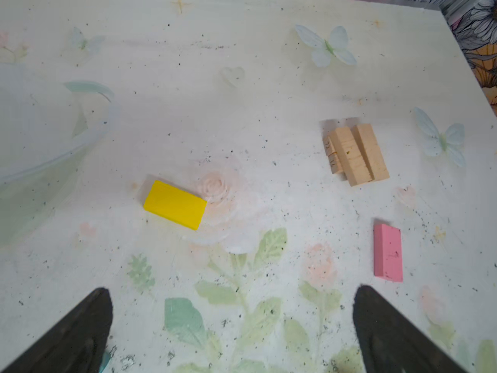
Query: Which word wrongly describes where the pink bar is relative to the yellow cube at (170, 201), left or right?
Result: Left.
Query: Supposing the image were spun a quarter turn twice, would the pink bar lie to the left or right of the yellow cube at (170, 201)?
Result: Left.
